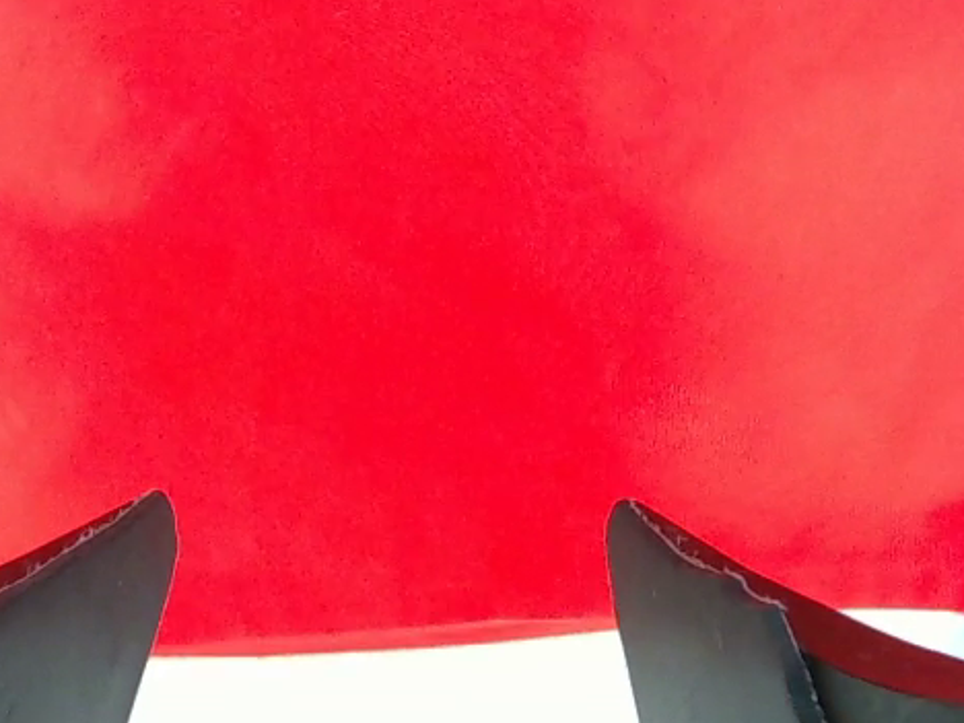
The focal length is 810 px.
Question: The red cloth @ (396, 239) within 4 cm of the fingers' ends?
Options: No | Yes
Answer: No

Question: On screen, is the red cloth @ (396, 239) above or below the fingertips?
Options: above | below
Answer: above

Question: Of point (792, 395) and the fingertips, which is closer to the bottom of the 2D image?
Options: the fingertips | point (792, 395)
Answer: the fingertips

